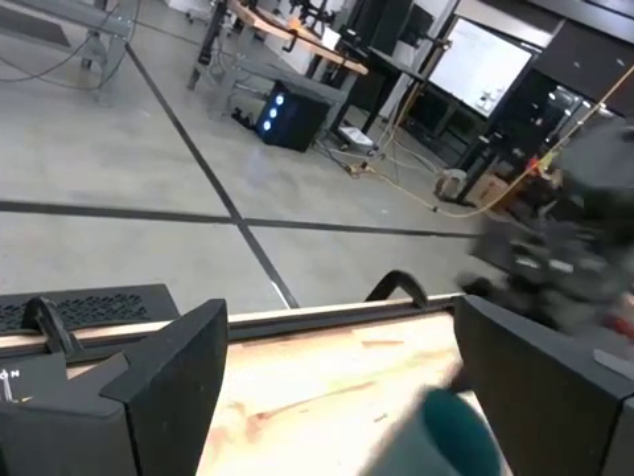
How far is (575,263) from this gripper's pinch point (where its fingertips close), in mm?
262

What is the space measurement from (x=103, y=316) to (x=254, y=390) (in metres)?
0.449

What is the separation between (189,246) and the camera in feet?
6.607

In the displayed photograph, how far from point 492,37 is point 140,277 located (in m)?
4.841

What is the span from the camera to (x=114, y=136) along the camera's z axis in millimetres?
2460

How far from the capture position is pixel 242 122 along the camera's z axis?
362.1 centimetres

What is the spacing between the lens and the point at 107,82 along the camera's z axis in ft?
8.995

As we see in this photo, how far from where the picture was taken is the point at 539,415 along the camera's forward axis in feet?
0.248

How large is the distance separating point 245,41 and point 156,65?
3.688 ft

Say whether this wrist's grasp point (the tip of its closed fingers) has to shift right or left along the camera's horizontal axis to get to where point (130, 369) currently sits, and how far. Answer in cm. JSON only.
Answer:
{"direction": "left", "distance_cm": 3.6}

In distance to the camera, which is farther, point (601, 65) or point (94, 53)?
point (601, 65)

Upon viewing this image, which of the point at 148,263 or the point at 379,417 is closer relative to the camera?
the point at 379,417

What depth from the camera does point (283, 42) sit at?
342.1 cm

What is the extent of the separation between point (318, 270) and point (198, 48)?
11.818 ft

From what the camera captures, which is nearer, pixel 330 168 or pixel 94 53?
pixel 94 53

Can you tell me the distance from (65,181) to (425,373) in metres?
1.900

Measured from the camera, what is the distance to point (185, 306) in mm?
1709

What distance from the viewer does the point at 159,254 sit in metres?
1.867

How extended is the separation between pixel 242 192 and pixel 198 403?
2673 mm

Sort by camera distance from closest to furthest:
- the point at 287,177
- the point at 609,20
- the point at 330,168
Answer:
1. the point at 287,177
2. the point at 330,168
3. the point at 609,20

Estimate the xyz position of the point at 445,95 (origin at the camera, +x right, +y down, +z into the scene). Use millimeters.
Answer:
(1617, -1787, 5440)

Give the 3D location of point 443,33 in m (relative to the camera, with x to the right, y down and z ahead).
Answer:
(1.159, -1.880, 3.974)

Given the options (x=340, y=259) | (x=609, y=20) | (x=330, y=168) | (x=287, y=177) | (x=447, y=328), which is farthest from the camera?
(x=609, y=20)

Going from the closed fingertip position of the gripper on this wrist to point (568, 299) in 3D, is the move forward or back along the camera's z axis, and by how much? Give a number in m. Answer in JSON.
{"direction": "forward", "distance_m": 0.199}

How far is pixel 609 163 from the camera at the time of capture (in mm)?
291

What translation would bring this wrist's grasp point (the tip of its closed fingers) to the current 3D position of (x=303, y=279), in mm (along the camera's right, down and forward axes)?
(-82, 201, 2159)

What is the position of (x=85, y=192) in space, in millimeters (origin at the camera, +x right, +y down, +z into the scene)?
(-1080, -212, 1948)
